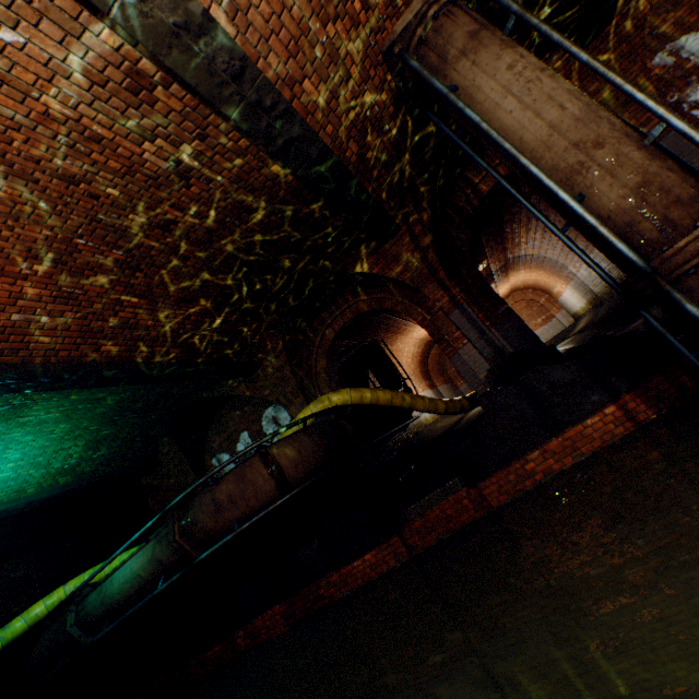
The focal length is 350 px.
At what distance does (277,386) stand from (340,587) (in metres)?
5.07

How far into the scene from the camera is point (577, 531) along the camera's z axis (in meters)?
5.37

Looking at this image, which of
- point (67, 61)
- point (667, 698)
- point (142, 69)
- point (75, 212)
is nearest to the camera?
point (67, 61)

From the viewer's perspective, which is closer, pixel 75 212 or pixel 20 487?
pixel 75 212

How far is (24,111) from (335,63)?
129 inches

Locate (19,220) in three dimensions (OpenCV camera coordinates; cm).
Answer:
(-362, -142, 383)

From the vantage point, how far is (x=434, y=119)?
18.0 feet

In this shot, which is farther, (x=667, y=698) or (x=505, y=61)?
(x=667, y=698)

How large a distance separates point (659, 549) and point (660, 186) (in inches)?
192

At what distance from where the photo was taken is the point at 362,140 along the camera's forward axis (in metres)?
5.45

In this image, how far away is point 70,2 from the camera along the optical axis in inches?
103

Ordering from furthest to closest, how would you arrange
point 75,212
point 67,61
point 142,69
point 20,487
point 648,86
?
1. point 20,487
2. point 648,86
3. point 75,212
4. point 142,69
5. point 67,61

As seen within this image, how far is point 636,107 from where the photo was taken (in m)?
6.76

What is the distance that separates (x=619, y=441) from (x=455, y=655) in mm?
4622

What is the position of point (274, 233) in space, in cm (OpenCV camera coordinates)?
(-133, -206, 619)

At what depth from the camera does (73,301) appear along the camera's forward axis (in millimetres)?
4945

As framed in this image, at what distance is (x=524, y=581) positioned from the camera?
5.83 meters

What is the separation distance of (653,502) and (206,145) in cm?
762

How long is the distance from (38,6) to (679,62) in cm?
1005

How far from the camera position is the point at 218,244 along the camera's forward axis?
5.76m

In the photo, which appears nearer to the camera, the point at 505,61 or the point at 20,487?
the point at 505,61

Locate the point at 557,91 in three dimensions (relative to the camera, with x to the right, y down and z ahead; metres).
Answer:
(2.34, -2.90, 3.93)

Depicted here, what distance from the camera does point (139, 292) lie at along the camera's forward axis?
5562mm
